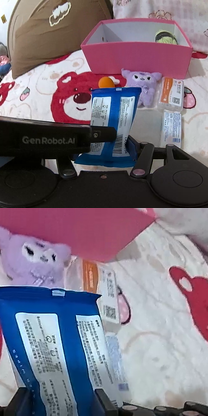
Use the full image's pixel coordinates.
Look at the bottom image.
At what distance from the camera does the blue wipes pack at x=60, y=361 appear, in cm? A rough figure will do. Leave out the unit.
16
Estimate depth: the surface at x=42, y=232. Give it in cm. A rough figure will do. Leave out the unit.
32
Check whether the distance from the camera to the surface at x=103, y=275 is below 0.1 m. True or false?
false
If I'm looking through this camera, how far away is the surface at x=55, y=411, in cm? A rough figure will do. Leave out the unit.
14
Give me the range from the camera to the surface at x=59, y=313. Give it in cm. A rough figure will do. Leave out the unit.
17
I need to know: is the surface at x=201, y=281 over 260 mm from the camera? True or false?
true
